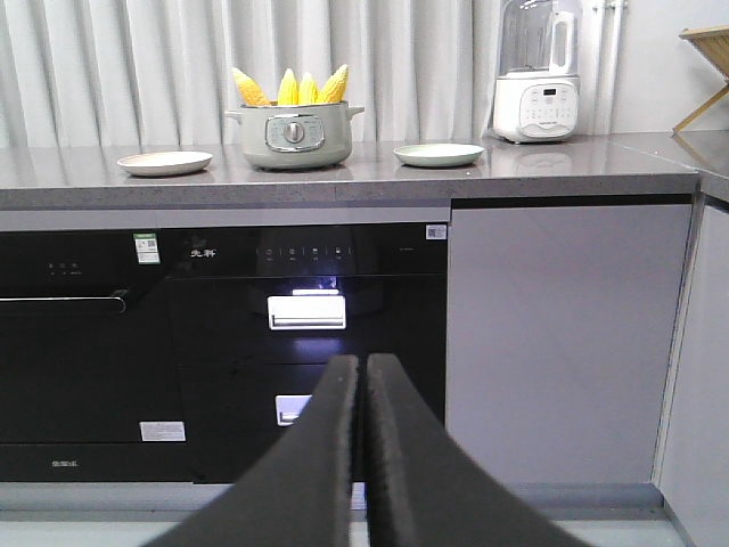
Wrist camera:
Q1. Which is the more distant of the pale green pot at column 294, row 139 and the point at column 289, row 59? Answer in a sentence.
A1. It would be the point at column 289, row 59.

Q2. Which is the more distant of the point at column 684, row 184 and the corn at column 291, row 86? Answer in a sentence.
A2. It would be the corn at column 291, row 86.

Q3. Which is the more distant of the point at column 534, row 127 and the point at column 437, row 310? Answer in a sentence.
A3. It would be the point at column 534, row 127.

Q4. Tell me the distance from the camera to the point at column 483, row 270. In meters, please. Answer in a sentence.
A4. It's roughly 1.14m from the lens.

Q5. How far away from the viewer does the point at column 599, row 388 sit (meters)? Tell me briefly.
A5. Roughly 1.21m.

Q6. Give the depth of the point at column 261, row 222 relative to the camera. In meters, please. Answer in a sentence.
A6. The camera is 1.12m from the point at column 261, row 222.

